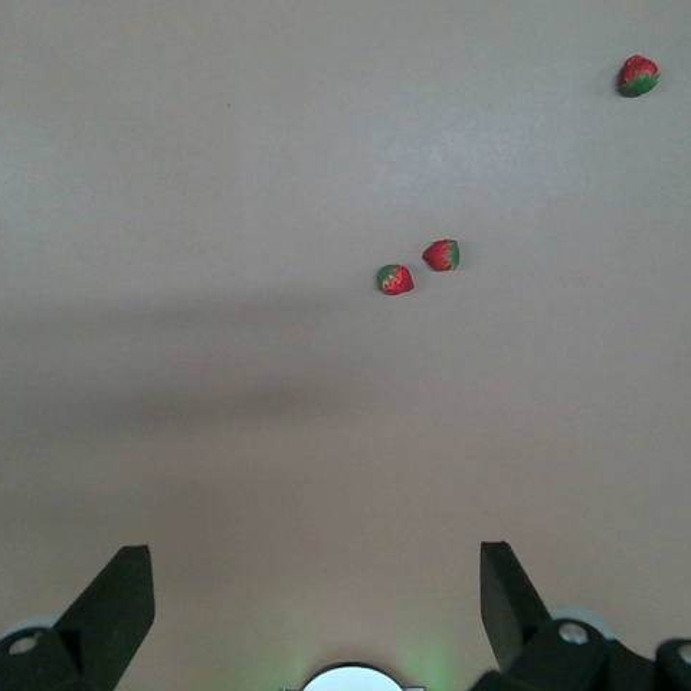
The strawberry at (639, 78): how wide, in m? 0.034
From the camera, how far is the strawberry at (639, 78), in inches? 21.0
